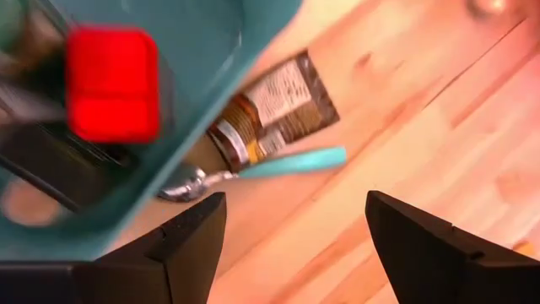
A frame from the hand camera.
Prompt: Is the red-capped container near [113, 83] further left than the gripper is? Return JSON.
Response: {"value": true}

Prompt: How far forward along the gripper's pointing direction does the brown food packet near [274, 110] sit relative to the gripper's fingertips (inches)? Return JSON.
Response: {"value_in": 6.1}

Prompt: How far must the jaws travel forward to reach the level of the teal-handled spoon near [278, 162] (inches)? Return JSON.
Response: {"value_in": 5.7}

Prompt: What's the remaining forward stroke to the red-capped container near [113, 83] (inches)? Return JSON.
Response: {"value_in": 2.5}

